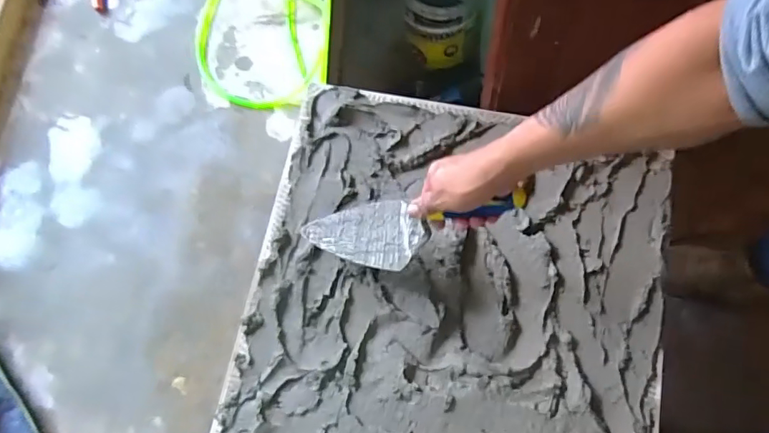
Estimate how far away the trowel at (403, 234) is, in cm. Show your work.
Edges: (303, 227), (524, 206)
Real span ≈ 27.9 cm
Apparent span = √((524 - 303)² + (227 - 206)²) = 222 px
Focal length ≈ 500 px
Distance = focal length · real span / apparent span = 500 · 27.9 / 222 = 62.8 cm
